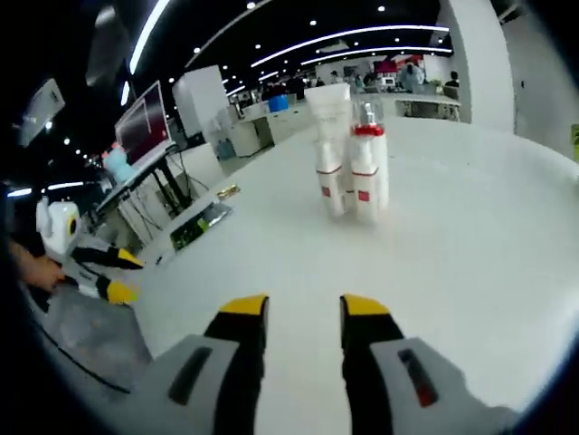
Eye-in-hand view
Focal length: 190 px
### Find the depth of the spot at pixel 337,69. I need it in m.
4.44

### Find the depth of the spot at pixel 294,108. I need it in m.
2.56

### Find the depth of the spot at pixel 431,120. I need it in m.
0.67

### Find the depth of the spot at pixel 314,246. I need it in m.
0.25

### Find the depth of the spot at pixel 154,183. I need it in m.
1.33

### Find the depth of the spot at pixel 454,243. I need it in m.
0.18

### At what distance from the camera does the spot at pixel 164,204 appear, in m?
1.44

